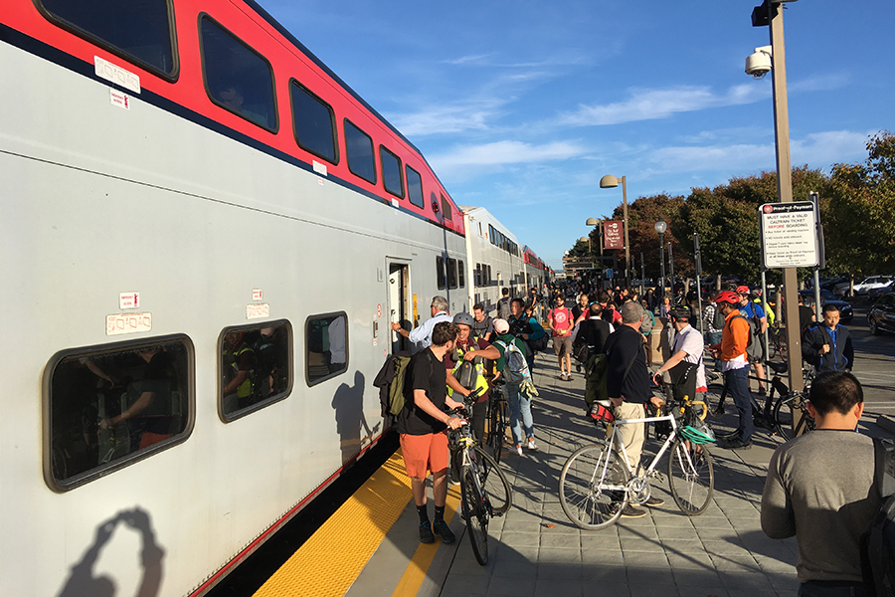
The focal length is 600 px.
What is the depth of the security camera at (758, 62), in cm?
673.0
